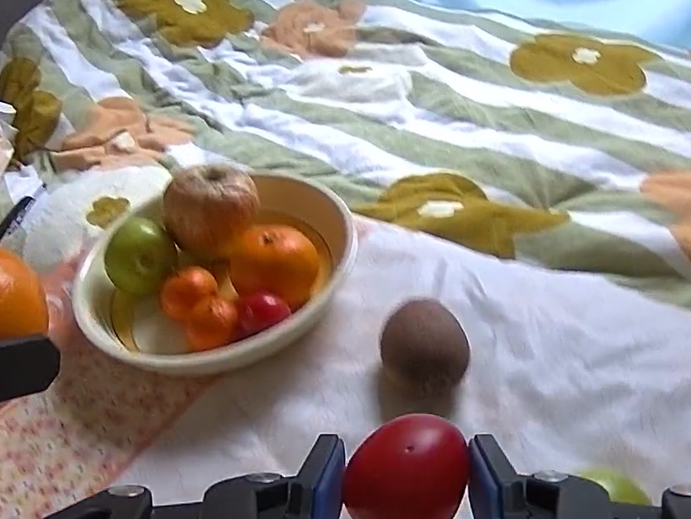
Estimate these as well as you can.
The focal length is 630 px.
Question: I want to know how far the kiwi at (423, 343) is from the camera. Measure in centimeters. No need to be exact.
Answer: About 34 centimeters.

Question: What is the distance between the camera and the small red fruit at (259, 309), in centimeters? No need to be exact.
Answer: About 36 centimeters.

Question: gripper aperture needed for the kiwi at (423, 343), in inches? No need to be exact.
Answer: About 2 inches.

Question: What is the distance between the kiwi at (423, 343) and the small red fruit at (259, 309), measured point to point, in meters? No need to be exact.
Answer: About 0.10 meters.

